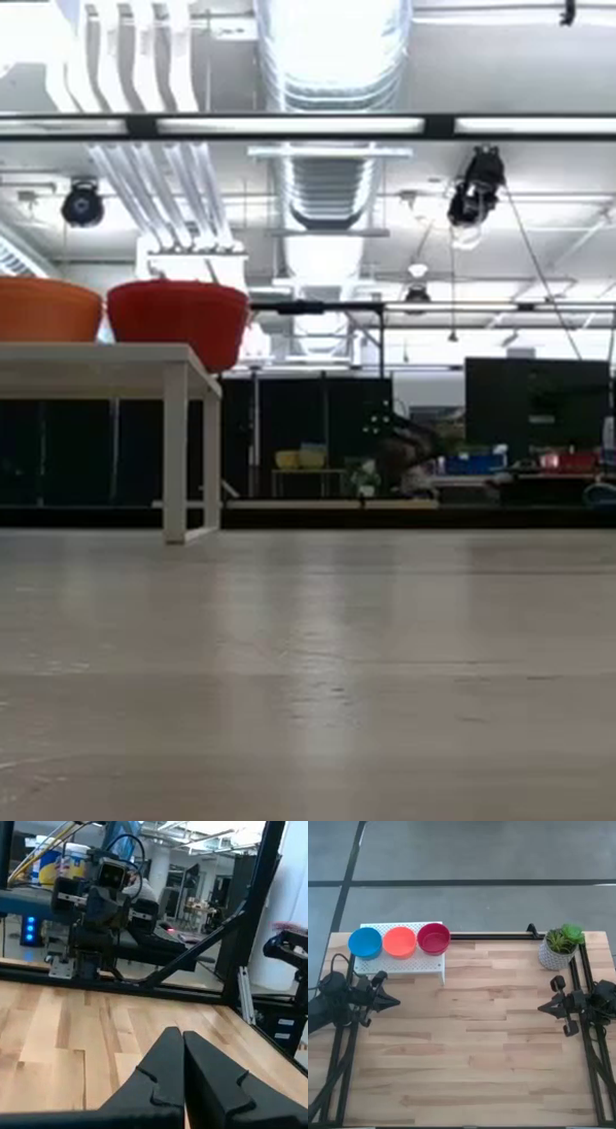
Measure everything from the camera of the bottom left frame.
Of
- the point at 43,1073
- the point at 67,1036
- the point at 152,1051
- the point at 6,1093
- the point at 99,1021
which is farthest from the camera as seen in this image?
the point at 99,1021

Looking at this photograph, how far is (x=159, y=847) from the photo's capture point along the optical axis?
4.175m

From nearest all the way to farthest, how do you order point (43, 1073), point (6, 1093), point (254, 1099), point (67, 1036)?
1. point (254, 1099)
2. point (6, 1093)
3. point (43, 1073)
4. point (67, 1036)

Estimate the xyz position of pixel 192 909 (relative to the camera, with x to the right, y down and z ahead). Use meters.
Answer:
(0.485, -0.837, 4.278)

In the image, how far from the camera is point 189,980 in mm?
853

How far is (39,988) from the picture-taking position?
0.566 m

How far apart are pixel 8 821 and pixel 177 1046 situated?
99.3 cm

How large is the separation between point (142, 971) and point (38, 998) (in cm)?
41.4

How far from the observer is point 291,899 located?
3837mm

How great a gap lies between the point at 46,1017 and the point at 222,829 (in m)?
4.099

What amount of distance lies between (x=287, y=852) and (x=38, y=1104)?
13.675ft

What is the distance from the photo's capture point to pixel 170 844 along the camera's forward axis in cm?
415.0

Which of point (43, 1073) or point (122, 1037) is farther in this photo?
point (122, 1037)

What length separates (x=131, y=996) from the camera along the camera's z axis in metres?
0.634

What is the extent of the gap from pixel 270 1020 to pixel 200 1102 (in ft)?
3.047

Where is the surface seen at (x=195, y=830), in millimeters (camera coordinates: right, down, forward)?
(498, -1741, 4073)

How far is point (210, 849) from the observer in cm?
411.9

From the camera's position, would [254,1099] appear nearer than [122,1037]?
Yes

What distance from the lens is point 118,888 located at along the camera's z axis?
1.797 feet

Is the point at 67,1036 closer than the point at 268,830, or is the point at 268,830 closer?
the point at 67,1036

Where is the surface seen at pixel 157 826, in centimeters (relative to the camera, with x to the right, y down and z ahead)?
(3.7, -180.7, 411.4)

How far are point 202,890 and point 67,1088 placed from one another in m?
4.097

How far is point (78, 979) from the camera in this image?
0.660m
